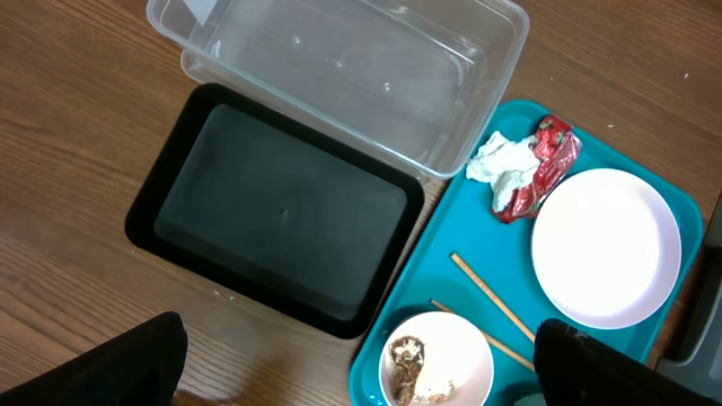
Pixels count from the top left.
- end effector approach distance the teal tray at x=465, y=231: 30 cm
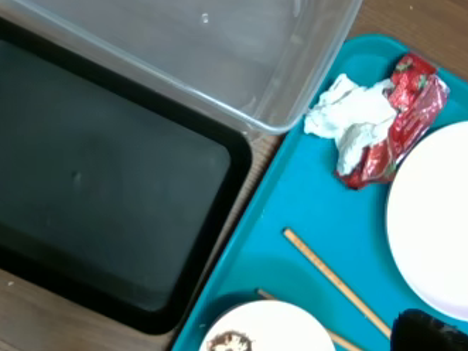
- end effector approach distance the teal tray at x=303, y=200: 30 cm
